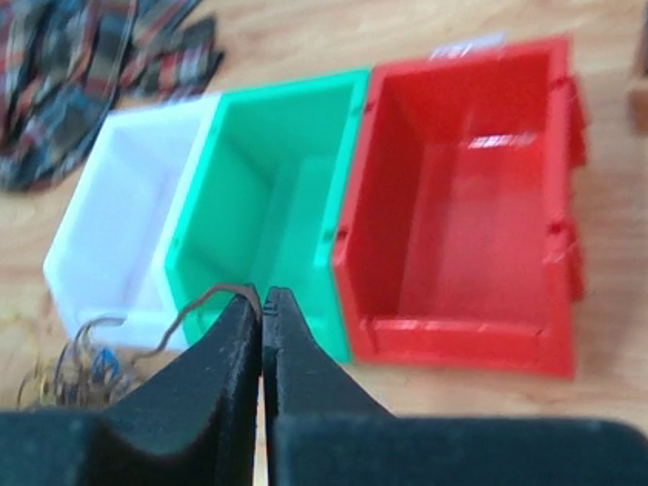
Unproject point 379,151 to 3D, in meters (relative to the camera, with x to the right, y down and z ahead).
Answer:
(0.033, -0.056, 0.403)

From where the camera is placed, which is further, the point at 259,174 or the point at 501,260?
the point at 259,174

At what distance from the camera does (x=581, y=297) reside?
0.349 meters

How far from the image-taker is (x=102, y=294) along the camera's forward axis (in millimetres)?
519

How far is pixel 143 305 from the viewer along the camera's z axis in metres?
0.528

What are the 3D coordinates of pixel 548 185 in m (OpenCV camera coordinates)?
(0.109, -0.028, 0.326)

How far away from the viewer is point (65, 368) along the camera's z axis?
53.7cm

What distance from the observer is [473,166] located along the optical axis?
445 mm

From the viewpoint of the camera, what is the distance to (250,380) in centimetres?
9.8

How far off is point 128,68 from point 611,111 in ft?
1.576

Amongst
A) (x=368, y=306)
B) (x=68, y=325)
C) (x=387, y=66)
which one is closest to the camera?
(x=368, y=306)

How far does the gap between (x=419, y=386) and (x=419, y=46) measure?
275 millimetres

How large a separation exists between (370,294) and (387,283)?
27mm

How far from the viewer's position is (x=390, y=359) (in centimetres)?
37.5

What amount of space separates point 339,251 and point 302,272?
109mm

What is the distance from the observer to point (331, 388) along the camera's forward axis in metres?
0.089

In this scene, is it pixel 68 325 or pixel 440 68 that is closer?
pixel 440 68

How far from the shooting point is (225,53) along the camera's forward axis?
0.641 m

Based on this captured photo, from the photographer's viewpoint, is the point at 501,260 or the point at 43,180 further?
the point at 43,180

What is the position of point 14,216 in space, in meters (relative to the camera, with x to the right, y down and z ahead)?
(-0.326, -0.028, 0.680)

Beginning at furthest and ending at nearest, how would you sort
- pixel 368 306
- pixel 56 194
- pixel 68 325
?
pixel 56 194, pixel 68 325, pixel 368 306

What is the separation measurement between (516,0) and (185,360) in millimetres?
480

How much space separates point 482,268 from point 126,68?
1.511 feet
